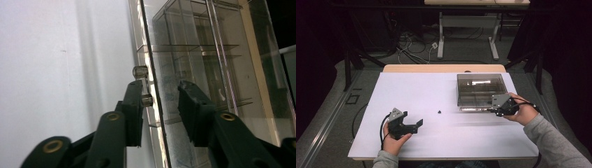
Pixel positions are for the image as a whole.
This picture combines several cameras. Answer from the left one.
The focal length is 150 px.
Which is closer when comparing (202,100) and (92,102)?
(202,100)

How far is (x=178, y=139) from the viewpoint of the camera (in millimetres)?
209

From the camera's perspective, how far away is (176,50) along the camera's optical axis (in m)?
0.197

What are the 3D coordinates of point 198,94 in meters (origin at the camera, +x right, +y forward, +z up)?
(0.029, 0.086, -0.006)

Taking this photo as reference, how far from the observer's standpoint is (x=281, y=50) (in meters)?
1.250

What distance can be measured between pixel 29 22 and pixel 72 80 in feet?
0.262

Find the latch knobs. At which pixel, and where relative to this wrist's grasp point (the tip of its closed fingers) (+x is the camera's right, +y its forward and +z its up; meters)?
(140, 71), offset (-0.014, -0.004, 0.015)

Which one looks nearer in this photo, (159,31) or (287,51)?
(159,31)

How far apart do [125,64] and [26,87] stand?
0.116 metres

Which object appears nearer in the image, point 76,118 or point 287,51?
point 76,118

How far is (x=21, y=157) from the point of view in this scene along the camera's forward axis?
14.9 cm

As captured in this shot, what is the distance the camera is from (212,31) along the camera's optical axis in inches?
5.95

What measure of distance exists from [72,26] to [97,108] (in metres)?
0.108

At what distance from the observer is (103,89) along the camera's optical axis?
0.195 metres

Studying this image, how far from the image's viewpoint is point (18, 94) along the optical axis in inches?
6.15

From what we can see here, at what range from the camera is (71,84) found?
7.06 inches

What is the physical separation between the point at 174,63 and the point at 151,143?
0.374ft

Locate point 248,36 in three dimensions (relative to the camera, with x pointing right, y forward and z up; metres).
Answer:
(0.151, 0.226, 0.070)
